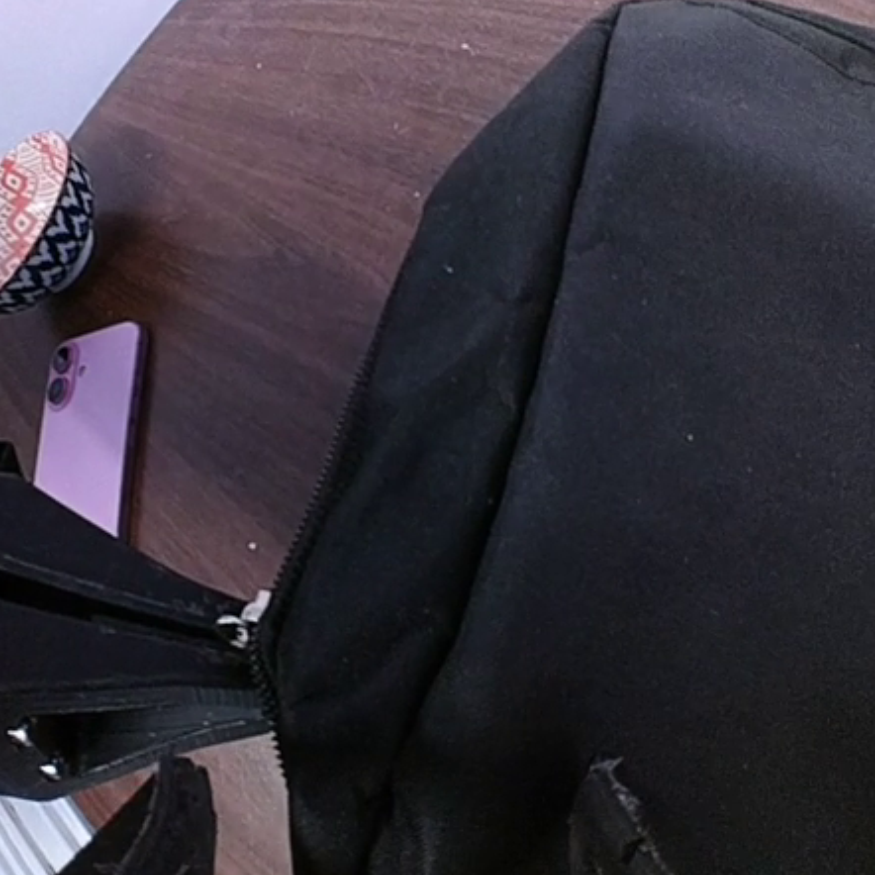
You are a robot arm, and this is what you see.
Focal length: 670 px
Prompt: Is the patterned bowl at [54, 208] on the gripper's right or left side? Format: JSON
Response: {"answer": "left"}

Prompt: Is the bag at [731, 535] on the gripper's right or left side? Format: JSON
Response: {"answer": "right"}

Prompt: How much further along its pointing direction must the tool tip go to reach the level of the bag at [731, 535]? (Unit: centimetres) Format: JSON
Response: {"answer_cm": 3.0}

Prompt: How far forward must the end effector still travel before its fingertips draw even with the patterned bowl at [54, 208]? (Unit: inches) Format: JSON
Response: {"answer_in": 10.2}

